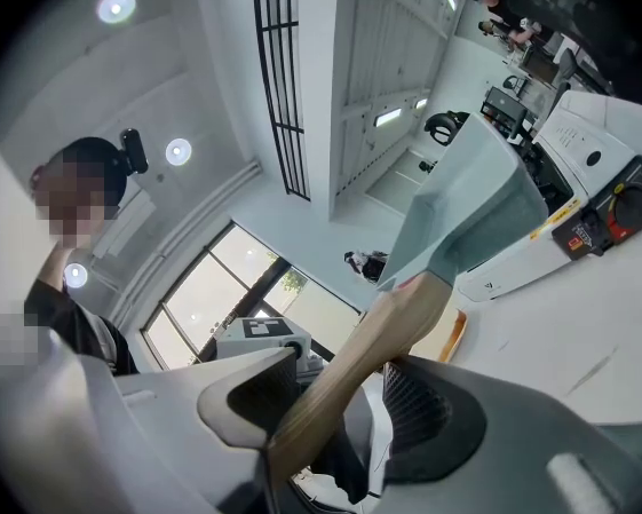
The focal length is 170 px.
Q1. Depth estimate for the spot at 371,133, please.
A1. 307.3 cm

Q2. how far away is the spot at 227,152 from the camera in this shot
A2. 335.6 cm

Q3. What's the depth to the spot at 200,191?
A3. 339.0 cm

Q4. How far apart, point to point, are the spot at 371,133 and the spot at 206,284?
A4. 465.7 cm

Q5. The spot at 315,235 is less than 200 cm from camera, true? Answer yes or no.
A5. no

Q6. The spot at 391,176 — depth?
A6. 426.6 cm

